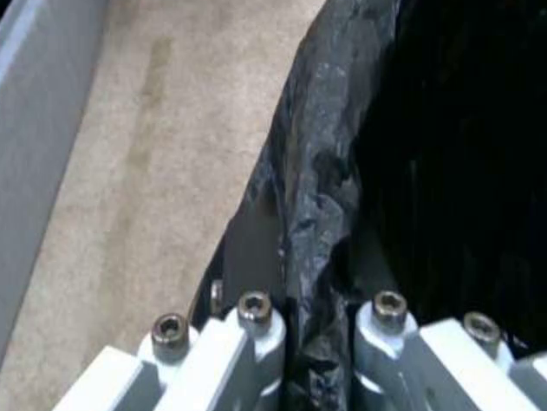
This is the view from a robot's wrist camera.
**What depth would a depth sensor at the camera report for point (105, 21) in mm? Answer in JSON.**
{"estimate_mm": 947}

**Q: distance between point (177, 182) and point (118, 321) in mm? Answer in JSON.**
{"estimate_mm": 187}

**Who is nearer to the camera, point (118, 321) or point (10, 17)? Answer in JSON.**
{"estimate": "point (118, 321)"}

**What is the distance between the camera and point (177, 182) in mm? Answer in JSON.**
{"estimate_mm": 651}

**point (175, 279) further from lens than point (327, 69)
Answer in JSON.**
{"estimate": true}

